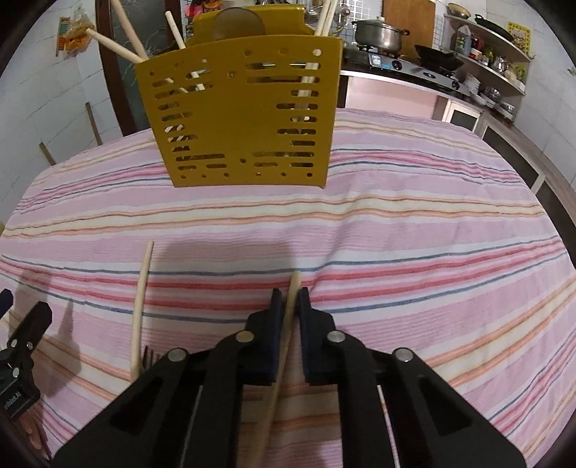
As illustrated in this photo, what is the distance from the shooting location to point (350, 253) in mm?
143

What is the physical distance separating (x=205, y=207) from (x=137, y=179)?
0.368 ft

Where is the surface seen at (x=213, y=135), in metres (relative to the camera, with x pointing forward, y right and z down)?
(0.156, -0.060, -0.080)

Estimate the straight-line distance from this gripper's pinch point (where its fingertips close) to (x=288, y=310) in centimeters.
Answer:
1.1

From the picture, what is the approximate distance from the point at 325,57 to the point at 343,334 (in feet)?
0.514

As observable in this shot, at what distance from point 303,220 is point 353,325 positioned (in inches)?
3.27

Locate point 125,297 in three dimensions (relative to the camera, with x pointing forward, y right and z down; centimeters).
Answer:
(12.1, -11.5, 4.3)

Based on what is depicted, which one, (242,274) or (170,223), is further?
(170,223)

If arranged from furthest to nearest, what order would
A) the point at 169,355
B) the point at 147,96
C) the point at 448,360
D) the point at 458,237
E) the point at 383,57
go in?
the point at 383,57 → the point at 458,237 → the point at 147,96 → the point at 448,360 → the point at 169,355

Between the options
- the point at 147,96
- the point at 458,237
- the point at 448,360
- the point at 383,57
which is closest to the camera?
the point at 448,360

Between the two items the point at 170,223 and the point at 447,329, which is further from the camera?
the point at 170,223

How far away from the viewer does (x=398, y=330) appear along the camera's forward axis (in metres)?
0.111

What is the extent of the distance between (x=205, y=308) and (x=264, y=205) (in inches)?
3.63

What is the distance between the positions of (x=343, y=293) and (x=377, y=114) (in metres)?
0.303

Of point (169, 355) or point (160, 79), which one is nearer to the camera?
point (169, 355)

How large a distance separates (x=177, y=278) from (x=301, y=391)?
10.3 centimetres

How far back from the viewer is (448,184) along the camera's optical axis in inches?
7.74

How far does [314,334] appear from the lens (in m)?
0.085

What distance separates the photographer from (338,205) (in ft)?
0.572

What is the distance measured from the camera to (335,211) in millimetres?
169

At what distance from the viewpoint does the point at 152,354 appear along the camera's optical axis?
0.328 feet

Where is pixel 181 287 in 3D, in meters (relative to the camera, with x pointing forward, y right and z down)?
(0.128, -0.069, 0.033)

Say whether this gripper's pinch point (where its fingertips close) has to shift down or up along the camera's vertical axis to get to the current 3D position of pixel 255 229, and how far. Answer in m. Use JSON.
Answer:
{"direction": "up", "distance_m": 0.041}

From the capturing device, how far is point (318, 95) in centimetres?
13.1

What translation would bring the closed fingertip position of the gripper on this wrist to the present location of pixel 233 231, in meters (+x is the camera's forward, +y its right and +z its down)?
(0.028, -0.041, -0.040)

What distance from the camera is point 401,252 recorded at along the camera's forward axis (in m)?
0.144

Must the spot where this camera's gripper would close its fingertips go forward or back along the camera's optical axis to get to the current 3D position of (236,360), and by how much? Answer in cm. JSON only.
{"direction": "back", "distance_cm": 6.3}
